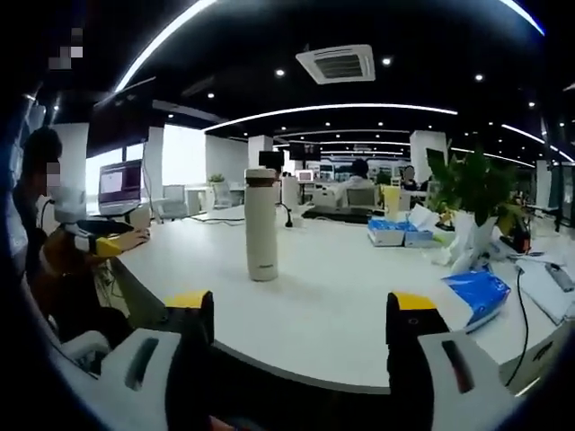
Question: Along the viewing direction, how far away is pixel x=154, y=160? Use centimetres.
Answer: about 377.6 cm

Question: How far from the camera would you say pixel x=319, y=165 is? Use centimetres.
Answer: about 546.8 cm

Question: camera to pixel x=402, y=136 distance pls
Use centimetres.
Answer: about 512.8 cm

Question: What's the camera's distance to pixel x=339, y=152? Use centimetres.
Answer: about 536.4 cm

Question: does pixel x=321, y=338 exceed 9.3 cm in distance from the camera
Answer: yep

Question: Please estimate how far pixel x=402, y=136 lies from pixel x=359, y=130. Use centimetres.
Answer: about 152.5 cm

